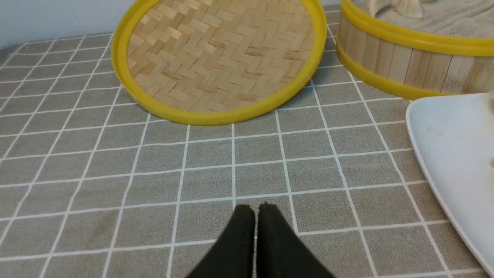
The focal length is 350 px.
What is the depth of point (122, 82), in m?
0.400
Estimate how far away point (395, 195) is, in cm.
28.6
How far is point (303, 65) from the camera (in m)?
0.403
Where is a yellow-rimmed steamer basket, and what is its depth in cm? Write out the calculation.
Pixel: (417, 64)
Opposite edges: (403, 97), (421, 31)
Apparent size = √((421 - 403)² + (97 - 31)²) = 68 px
Actual size ≈ 7.2 cm
Distance from the camera = focal length · actual size / apparent size = 350 · 7.2 / 68 = 37.1 cm
